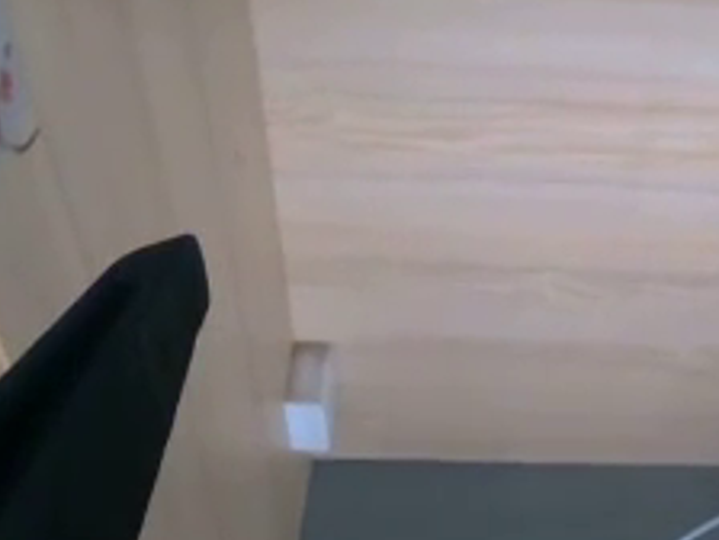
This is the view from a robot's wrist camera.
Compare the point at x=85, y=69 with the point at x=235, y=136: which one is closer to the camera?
the point at x=85, y=69
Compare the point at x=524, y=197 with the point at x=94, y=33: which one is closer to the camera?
the point at x=94, y=33
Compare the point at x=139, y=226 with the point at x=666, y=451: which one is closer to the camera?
the point at x=139, y=226
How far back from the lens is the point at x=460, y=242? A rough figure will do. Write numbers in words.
ninety-two centimetres
